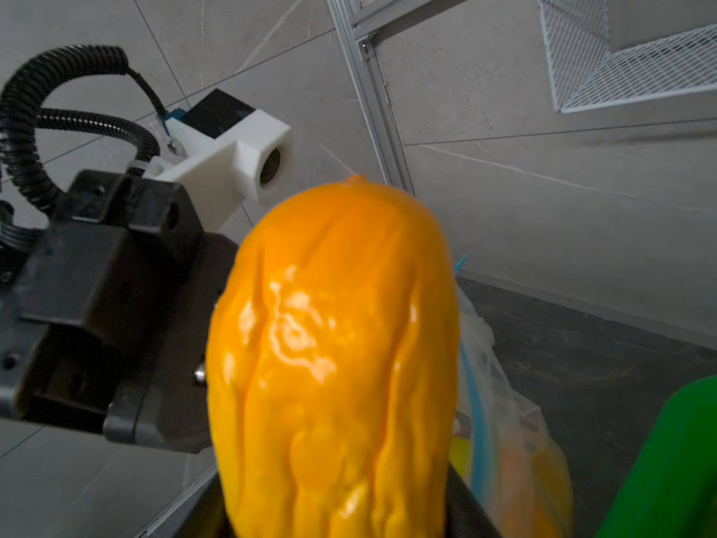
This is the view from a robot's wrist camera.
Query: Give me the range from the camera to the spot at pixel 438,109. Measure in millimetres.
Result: around 540 millimetres
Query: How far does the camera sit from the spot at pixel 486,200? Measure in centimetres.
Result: around 56.2 centimetres
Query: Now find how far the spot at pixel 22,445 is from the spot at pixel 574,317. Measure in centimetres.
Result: around 72.9 centimetres
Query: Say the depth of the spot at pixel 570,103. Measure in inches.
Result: around 11.8 inches
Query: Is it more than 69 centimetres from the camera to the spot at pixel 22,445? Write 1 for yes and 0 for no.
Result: 0
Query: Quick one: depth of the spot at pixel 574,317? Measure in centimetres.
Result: around 49.0 centimetres
